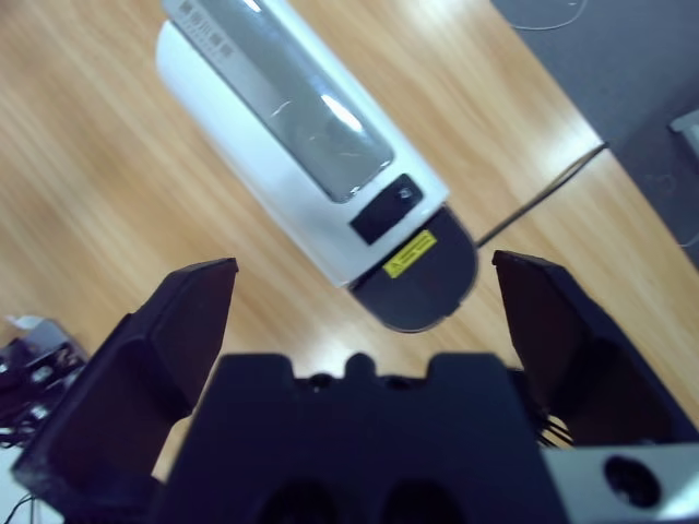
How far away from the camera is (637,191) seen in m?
0.464

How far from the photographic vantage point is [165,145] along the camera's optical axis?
38.7 cm

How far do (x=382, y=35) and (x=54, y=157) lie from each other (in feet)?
1.412

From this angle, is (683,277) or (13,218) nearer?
(13,218)

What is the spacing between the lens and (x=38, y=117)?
369 millimetres

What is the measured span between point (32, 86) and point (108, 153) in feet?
0.411

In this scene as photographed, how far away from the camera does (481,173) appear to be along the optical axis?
436mm

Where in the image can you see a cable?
(529, 206)

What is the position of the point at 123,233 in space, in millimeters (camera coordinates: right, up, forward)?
(-277, 53, 381)

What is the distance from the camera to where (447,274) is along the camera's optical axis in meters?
0.255

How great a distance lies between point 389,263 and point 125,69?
409 mm

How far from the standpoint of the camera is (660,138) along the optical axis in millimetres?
1323

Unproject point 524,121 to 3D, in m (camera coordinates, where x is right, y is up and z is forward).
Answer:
(0.228, 0.215, 0.445)

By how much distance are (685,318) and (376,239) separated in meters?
0.555

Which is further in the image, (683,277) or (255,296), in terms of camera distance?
(683,277)

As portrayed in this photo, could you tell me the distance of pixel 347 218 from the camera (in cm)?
19.9

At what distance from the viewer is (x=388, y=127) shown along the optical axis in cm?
20.6

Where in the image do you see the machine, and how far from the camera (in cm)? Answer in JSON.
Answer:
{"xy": [284, 120], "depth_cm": 19.3}

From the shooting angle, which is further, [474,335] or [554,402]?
[474,335]
